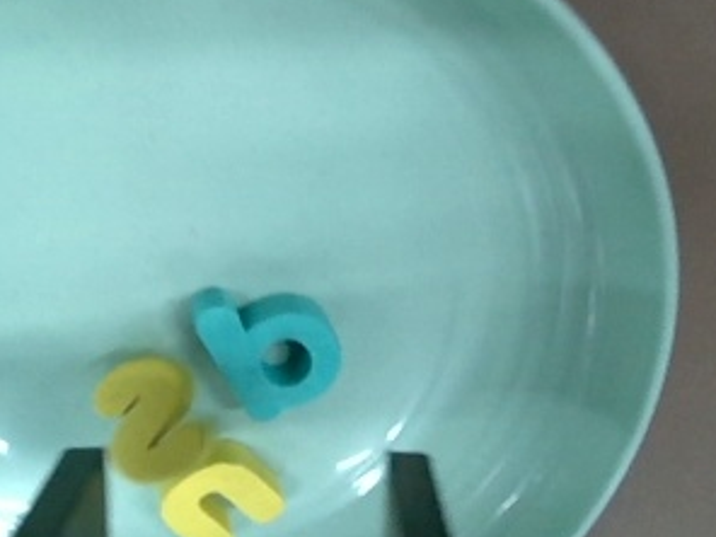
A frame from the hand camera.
Operator: Is the spot at pixel <366, 114> nearer the camera than the spot at pixel <627, 419> is?
Robot: Yes.
Operator: In this picture, how far from the camera is the spot at pixel <211, 281>? [centimeters]
Robot: Relative to the camera, the spot at pixel <211, 281> sits at a depth of 19.2 centimetres.
Operator: What depth would a depth sensor at the camera report for the spot at pixel <209, 233>? [centimeters]
Robot: The distance between the lens and the spot at pixel <209, 233> is 18.7 centimetres.
Operator: dist the spot at pixel <211, 281> to the spot at pixel <366, 114>? [centimeters]
Robot: The vector from the spot at pixel <211, 281> to the spot at pixel <366, 114> has a length of 4.7 centimetres.
Operator: How much distance separates the camera from the spot at pixel <335, 47>? [centimeters]
Robot: The spot at pixel <335, 47> sits 17.1 centimetres from the camera.
Operator: What depth would a depth sensor at the camera report for the spot at pixel <114, 264>? [centimeters]
Robot: Seen from the camera, the spot at pixel <114, 264> lies at a depth of 18.5 centimetres.
Operator: How far do you reckon the spot at pixel <112, 153> is from the spot at pixel <627, 419>? [centimeters]
Robot: Going straight from the spot at pixel <112, 153> to the spot at pixel <627, 419> covers 12.4 centimetres.
Operator: How far away does the spot at pixel <112, 153> sit from the point where this was shot? [centimeters]
Robot: Relative to the camera, the spot at pixel <112, 153> sits at a depth of 17.3 centimetres.
